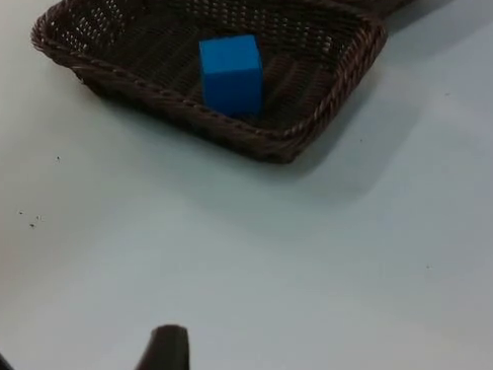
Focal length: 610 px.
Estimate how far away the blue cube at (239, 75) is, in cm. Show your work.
Physical size ~ 5.0 cm
Opposite edges: (203, 79), (261, 73)
Size in pixels = sqrt((261 - 203)**2 + (79 - 73)**2) = 58 px
Depth = focal length * physical size / size in pixels = 610 * 5.0 / 58 = 52.6 cm
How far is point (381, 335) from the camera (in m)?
0.43
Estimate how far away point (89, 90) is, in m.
0.61
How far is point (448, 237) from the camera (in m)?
0.48
